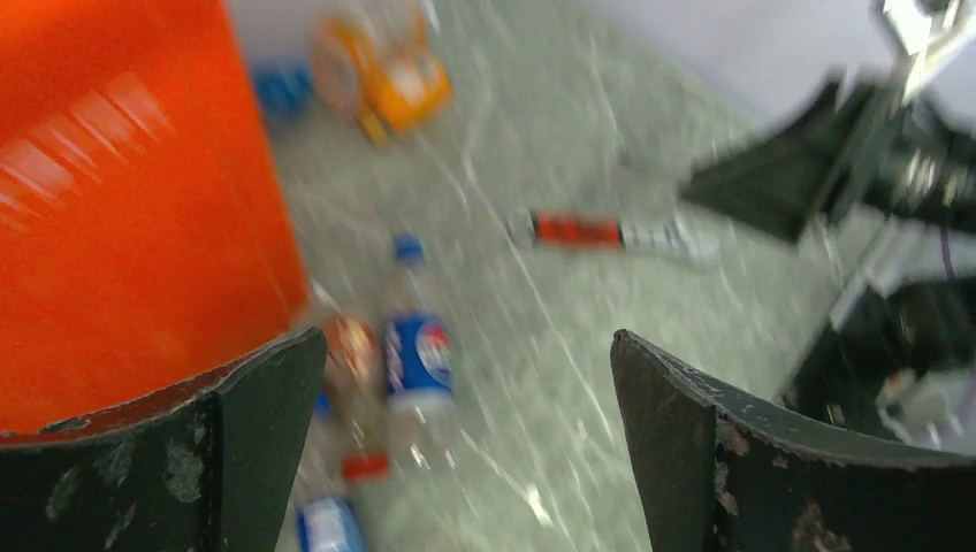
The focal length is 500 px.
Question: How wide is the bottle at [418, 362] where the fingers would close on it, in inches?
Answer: 2.2

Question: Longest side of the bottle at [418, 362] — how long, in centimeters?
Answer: 23.3

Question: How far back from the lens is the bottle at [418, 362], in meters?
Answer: 0.441

